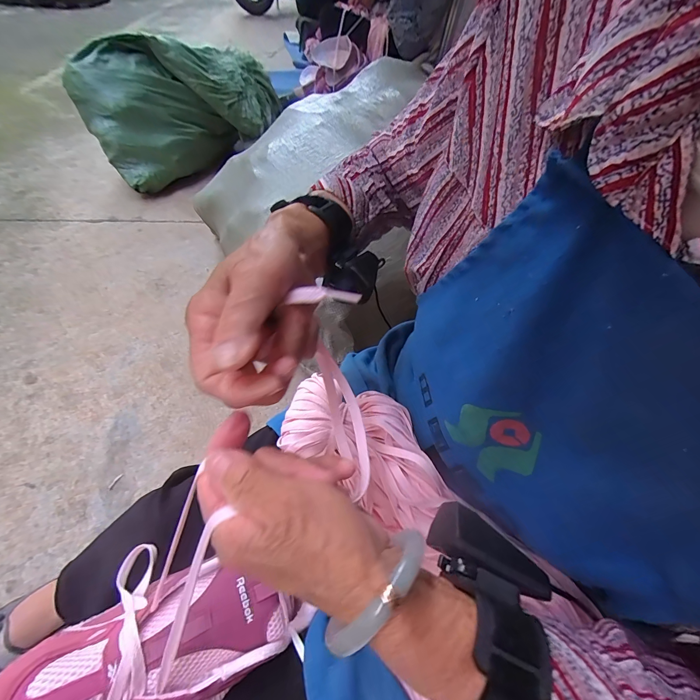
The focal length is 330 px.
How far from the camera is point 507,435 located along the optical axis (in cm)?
23.4

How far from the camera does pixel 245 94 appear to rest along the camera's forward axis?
4.514 feet

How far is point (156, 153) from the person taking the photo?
4.222 ft

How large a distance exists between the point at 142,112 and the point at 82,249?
571 mm

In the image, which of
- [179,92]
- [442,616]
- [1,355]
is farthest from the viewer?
[179,92]

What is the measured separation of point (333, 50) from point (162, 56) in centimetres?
95.2

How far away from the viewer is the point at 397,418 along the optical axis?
317 mm

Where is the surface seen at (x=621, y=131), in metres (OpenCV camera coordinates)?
(0.102, -0.083, 0.124)

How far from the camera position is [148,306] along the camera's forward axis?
972 mm

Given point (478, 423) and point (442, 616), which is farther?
point (478, 423)

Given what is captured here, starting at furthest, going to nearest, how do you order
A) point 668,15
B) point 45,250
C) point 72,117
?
point 72,117 > point 45,250 > point 668,15

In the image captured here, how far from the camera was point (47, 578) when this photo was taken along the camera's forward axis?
57.3 cm

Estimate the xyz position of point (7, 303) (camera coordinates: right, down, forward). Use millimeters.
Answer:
(-971, -132, 928)

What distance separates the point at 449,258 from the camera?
257 millimetres

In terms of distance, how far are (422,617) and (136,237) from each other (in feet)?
4.64

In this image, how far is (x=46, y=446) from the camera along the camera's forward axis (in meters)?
0.70

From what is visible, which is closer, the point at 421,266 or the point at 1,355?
the point at 421,266

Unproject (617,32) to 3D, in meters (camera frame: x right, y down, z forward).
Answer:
(0.098, -0.116, 0.120)

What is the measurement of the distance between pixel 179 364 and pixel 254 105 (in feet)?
3.97

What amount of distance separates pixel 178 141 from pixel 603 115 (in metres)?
1.60

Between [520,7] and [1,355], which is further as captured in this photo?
[1,355]

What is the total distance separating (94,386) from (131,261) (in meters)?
0.49

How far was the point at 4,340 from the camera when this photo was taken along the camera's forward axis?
0.85 meters
